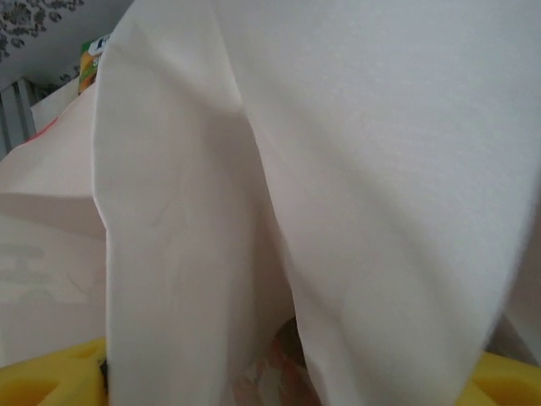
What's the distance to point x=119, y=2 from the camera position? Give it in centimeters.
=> 48.7
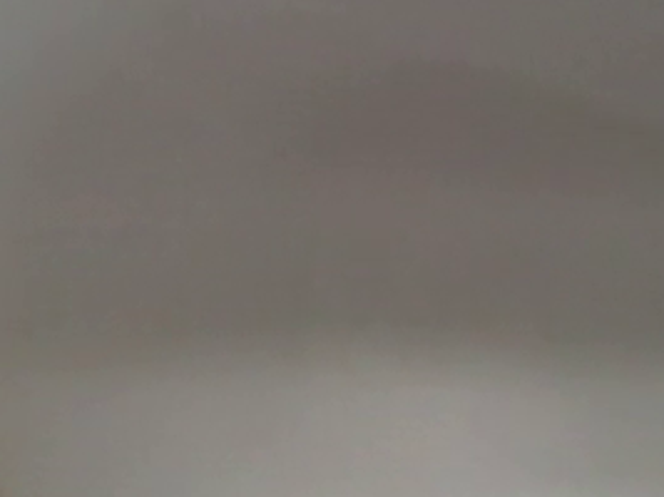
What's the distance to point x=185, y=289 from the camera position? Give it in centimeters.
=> 13.3
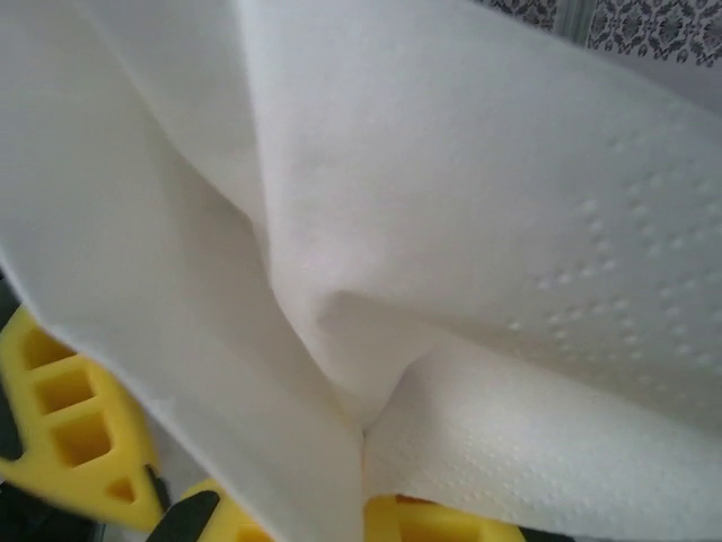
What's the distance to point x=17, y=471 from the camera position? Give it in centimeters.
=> 9.8
